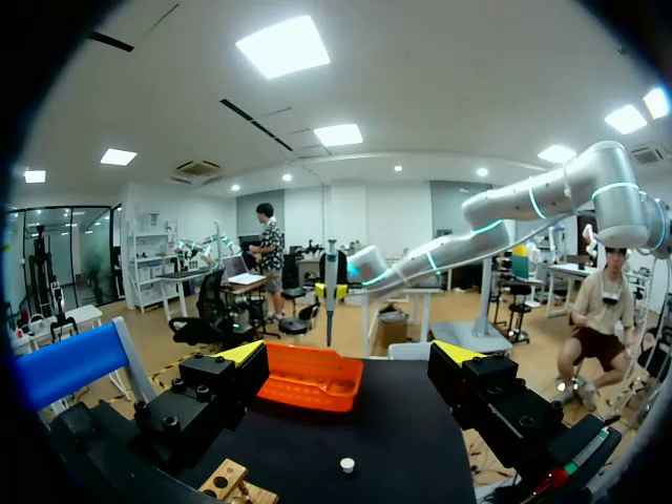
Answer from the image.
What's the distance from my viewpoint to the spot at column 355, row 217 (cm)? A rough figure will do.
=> The spot at column 355, row 217 sits 522 cm from the camera.
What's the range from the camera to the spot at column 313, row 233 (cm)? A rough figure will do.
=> The distance between the lens and the spot at column 313, row 233 is 552 cm.
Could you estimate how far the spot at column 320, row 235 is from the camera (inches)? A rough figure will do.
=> Seen from the camera, the spot at column 320, row 235 lies at a depth of 216 in.
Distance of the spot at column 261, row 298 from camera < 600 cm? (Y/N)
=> Y
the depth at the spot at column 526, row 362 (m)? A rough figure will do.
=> The distance from the camera to the spot at column 526, row 362 is 1.46 m.
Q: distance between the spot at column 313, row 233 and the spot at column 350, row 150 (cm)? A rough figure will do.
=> A straight line from the spot at column 313, row 233 to the spot at column 350, row 150 would be 253 cm long.
